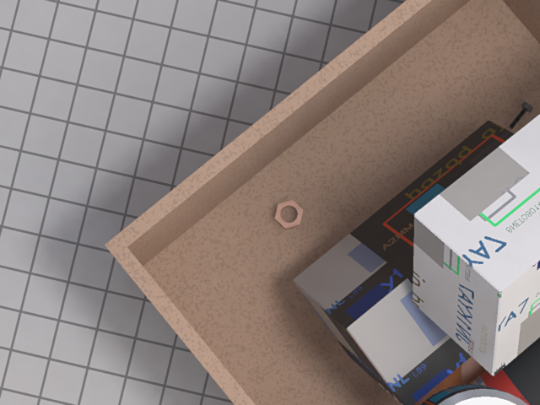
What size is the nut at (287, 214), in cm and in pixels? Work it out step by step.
True size ≈ 1.8 cm
Opposite edges: (275, 218), (302, 210)
Size in the image = √((302 − 275)² + (218 − 210)²) = 28 px
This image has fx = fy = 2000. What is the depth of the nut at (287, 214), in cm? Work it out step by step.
Depth = focal length × true size / size in the image = 2000 × 1.8 / 28 = 128.6 cm
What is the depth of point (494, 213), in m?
1.044
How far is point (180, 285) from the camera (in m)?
1.244
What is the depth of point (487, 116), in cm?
125.6
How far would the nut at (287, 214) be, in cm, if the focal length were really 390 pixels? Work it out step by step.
Depth = focal length × true size / size in the image = 390 × 1.8 / 28 = 25.1 cm
